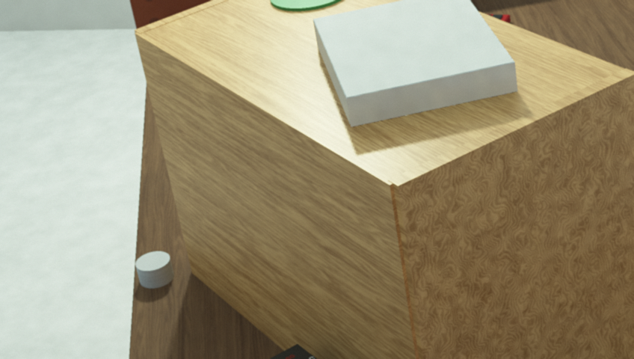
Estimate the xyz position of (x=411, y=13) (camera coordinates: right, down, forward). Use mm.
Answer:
(97, -171, 1422)

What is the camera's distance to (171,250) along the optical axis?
5.893 feet

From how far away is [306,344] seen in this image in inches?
59.08

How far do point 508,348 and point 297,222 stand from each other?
0.800 ft

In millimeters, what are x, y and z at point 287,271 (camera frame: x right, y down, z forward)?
(-31, 97, 1464)

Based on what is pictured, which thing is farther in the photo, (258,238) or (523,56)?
(258,238)

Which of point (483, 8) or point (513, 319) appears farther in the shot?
point (483, 8)

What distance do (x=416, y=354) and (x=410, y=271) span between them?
0.313 feet

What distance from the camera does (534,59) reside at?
135.7 centimetres

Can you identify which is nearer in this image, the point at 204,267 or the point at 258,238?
the point at 258,238

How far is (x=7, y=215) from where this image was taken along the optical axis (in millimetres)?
3441

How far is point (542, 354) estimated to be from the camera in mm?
1362

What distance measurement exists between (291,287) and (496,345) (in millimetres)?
254

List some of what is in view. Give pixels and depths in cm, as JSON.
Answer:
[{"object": "cylinder", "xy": [155, 269], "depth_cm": 171.0}]

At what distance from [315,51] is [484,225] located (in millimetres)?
308

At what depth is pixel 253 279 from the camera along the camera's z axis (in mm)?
1562

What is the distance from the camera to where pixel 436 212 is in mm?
1218

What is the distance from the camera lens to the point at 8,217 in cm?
342.9
